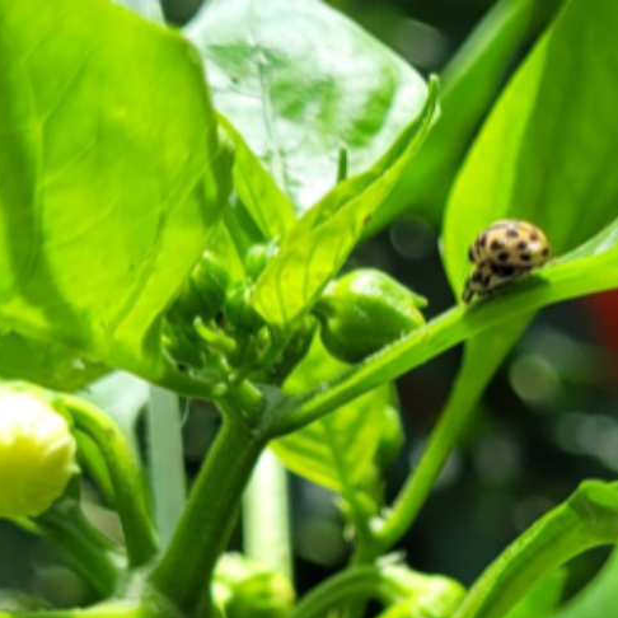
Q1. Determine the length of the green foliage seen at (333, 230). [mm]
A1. 19

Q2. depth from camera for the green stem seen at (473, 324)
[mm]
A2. 143

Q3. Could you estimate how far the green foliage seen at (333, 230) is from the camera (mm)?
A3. 136

